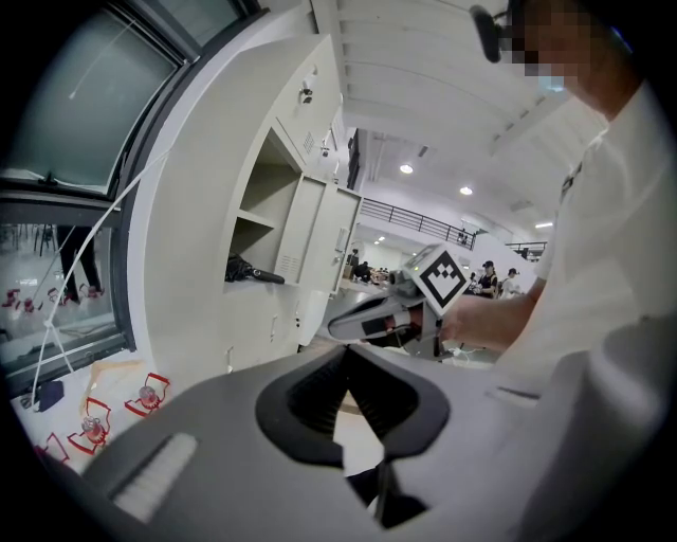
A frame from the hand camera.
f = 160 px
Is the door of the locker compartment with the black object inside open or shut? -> It's open.
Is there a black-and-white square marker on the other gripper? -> Yes, there is.
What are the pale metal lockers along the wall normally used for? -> They are used for storing belongings or equipment.
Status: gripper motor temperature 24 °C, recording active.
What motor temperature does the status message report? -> 24 °C
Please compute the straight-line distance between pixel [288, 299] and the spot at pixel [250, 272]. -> About 33.3 centimetres.
